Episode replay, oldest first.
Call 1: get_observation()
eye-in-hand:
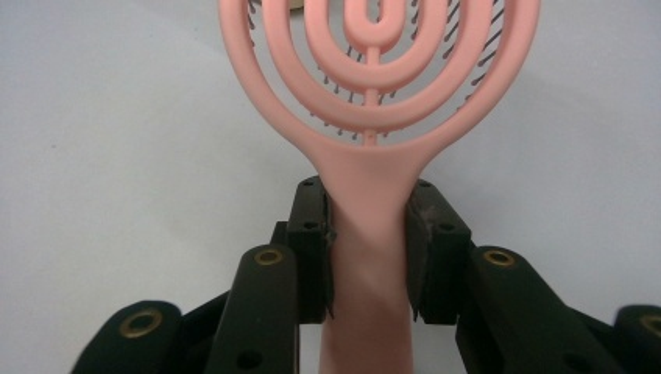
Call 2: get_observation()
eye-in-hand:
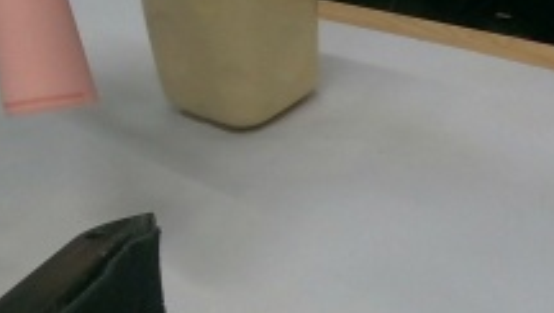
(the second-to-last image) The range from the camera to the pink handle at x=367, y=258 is 2.9 inches.
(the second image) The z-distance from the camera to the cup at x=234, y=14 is 12.0 inches.
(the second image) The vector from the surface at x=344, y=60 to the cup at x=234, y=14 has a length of 5.7 inches.
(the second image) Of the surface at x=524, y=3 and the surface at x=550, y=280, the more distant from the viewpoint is the surface at x=524, y=3.
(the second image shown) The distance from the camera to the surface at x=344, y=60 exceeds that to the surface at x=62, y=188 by 4.5 inches.
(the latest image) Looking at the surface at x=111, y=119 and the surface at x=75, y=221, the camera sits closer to the surface at x=75, y=221.
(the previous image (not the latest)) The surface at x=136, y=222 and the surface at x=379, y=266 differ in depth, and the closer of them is the surface at x=379, y=266.
